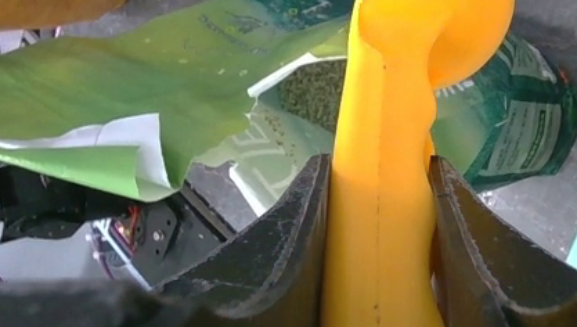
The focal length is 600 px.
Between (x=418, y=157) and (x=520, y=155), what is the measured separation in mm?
234

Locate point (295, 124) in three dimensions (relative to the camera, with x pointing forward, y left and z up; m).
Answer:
(0.235, -0.004, 0.016)

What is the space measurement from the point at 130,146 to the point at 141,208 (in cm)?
50.2

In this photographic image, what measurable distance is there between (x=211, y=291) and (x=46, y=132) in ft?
0.593

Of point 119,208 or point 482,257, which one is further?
point 119,208

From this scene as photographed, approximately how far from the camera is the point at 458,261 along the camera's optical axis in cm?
8.4

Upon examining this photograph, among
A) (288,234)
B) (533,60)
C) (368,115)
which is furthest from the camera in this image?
(533,60)

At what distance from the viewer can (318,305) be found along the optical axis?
0.344ft

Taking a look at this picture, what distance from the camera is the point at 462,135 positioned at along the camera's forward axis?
27.9cm

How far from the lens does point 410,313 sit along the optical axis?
4.05 inches

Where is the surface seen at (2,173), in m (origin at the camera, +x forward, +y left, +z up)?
(0.608, 0.261, -0.007)

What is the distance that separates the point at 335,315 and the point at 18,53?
237 mm

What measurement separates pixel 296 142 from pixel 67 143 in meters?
0.081

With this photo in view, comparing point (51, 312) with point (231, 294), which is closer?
point (51, 312)

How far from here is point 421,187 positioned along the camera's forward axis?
12.2 cm

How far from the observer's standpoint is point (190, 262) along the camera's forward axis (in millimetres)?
663

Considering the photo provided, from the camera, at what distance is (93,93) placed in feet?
0.837

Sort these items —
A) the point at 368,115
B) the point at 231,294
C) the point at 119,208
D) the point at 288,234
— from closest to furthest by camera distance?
the point at 231,294, the point at 288,234, the point at 368,115, the point at 119,208

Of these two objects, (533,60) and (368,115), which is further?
(533,60)

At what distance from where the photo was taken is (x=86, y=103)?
250mm

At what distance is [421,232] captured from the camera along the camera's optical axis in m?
0.114

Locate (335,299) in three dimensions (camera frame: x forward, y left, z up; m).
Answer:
(0.107, -0.009, -0.024)

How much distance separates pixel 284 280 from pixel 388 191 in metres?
0.046
